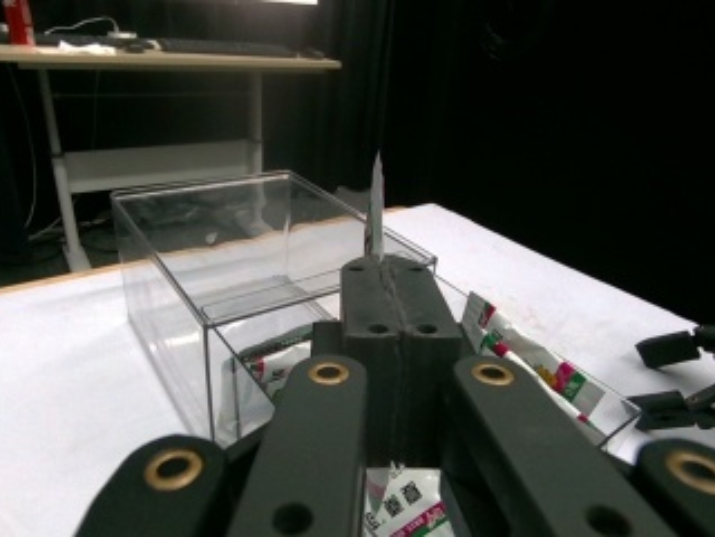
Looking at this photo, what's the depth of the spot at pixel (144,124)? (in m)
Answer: The spot at pixel (144,124) sits about 1.78 m away.
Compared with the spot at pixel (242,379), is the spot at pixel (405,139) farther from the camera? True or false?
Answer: True.
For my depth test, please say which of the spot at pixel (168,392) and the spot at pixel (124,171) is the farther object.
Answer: The more distant is the spot at pixel (124,171).
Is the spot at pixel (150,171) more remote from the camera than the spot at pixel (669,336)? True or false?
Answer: True.
